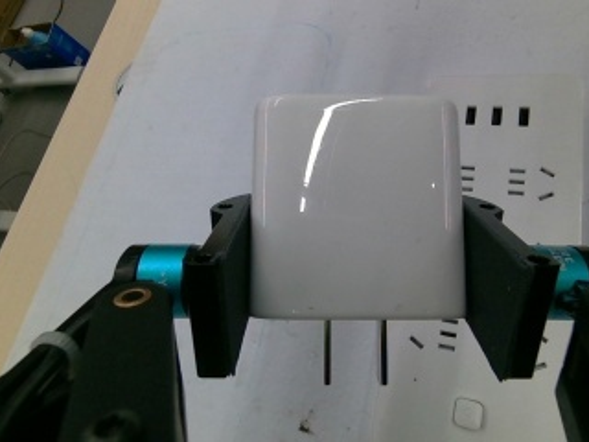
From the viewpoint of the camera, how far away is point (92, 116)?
0.42 metres

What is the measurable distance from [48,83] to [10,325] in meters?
1.52

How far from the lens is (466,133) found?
0.733 feet

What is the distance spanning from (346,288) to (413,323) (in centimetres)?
13.4

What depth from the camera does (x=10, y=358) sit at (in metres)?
0.32

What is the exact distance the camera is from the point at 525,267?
0.199ft

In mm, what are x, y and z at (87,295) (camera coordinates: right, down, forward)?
(-158, 57, 314)

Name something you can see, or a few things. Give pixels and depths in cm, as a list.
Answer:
- white charger block (356, 216): 7.9 cm

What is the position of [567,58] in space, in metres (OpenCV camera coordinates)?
(0.178, -0.106, 0.248)

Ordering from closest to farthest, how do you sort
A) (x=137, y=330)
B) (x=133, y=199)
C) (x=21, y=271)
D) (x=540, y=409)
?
(x=137, y=330)
(x=540, y=409)
(x=133, y=199)
(x=21, y=271)

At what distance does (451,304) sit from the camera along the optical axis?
3.11 inches

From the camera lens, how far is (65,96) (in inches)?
62.78

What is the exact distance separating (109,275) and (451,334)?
9.90 inches

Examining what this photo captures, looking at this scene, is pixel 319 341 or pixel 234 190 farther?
pixel 234 190

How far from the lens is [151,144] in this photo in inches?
13.68

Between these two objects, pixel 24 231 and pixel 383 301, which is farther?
pixel 24 231

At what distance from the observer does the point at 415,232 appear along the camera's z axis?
0.08 m

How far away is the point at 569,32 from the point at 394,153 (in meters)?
0.26
